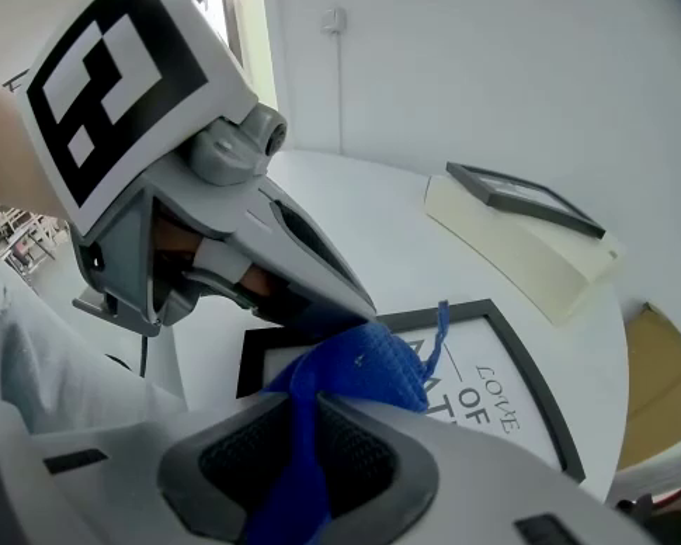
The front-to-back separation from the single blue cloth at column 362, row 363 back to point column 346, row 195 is 29.1 centimeters.
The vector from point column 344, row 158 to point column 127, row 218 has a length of 75.0 centimeters.
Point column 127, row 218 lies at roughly 5.6 centimeters from the camera.
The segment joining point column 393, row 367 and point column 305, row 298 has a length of 5.7 centimeters.
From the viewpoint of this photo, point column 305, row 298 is 11.1 centimeters away.
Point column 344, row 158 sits 69.8 centimeters from the camera.
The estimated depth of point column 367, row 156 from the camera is 70.9 centimeters.
